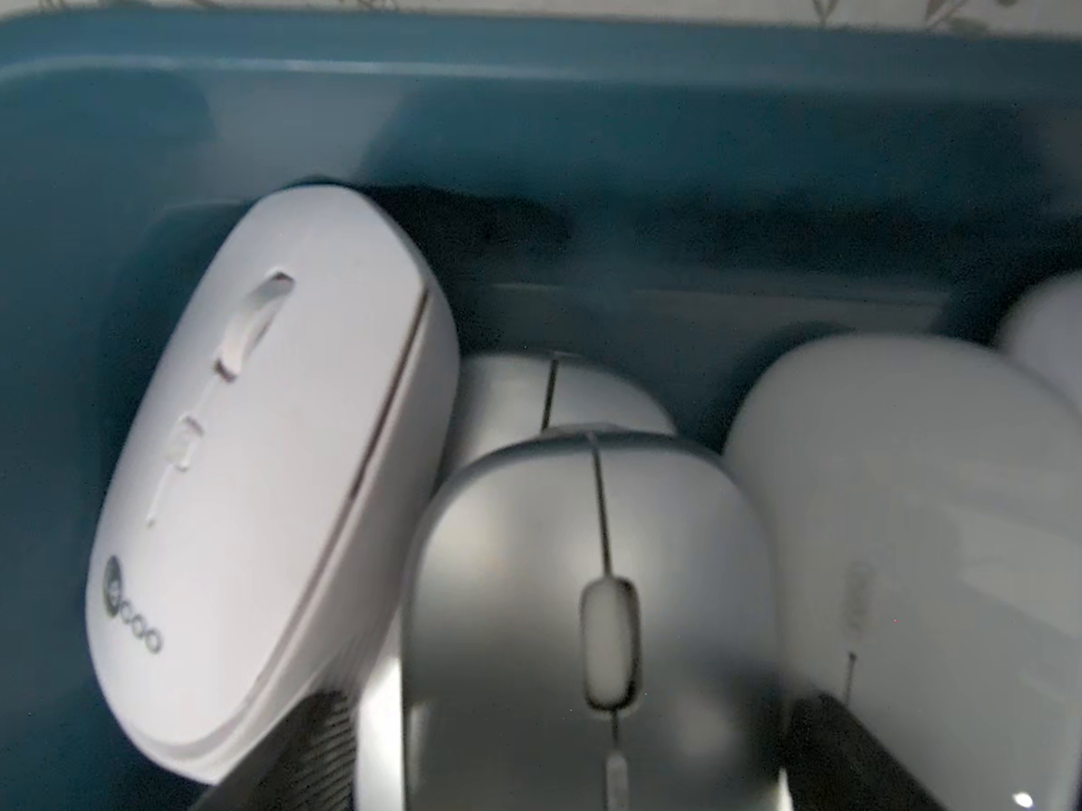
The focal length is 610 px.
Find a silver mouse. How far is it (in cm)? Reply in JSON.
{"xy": [593, 694], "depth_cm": 8.3}
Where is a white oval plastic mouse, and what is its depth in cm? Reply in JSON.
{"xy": [924, 475], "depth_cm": 8.7}
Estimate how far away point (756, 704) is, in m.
0.089
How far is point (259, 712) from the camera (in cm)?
8.8
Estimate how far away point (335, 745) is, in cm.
9.2
